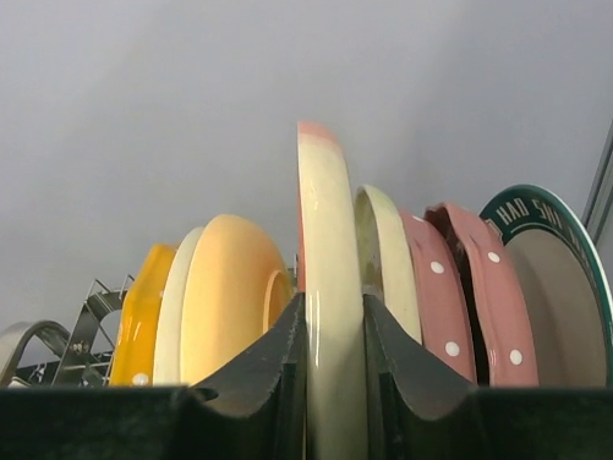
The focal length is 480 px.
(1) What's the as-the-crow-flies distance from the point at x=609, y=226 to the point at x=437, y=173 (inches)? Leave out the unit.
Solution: 11.2
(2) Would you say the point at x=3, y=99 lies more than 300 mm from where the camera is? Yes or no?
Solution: yes
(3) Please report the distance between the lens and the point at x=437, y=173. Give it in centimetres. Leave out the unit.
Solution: 64.1
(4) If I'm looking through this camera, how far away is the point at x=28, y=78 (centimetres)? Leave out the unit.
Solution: 51.6
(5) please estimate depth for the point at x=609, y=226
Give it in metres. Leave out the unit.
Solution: 0.676
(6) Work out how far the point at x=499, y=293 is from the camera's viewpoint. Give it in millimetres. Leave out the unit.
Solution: 212
